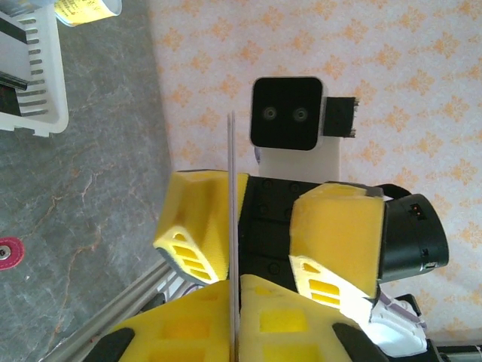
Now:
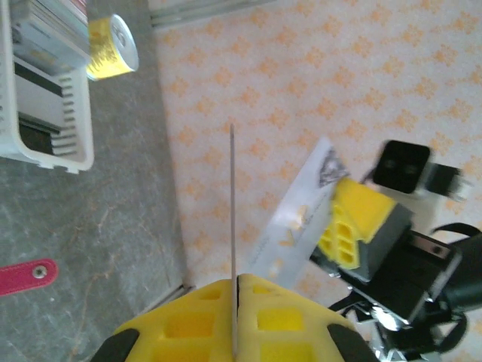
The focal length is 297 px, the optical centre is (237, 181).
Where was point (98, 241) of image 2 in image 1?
[81, 211]
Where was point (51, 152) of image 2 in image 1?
[17, 112]
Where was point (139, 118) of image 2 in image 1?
[127, 74]
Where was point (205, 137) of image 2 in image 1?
[202, 97]
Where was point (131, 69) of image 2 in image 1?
[113, 13]
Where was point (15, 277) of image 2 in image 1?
out of view
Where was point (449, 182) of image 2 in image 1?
moved
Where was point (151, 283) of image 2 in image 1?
[144, 253]
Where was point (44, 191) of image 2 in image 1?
[10, 156]
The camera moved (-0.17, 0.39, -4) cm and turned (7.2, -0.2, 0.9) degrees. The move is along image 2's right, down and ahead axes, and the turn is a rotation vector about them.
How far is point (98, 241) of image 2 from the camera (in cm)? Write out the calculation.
In image 1: (81, 211)
Lens distortion: small
Without the rotation = (81, 211) rotated by (-7.2, 0.2, -0.9) degrees = (80, 252)
Shift in x = 80 - 98 = -18 px
Pixels from centre = 80 - 237 = -157 px
Depth = (focal length × move right - pixels from centre × move ahead) / shift = (297 × (-0.17) - (-157) × (-4)) / (-18) = (-50.49 - 628) / (-18) = -678.49 / (-18) = 37.7 cm
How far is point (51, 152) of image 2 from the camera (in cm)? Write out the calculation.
In image 1: (17, 112)
Lens distortion: small
Without the rotation = (17, 112) rotated by (-7.2, 0.2, -0.9) degrees = (22, 154)
Shift in x = 22 - 51 = -29 px
Pixels from centre = 22 - 237 = -215 px
Depth = (focal length × move right - pixels from centre × move ahead) / shift = (297 × (-0.17) - (-215) × (-4)) / (-29) = (-50.49 - 860) / (-29) = -910.49 / (-29) = 31.4 cm
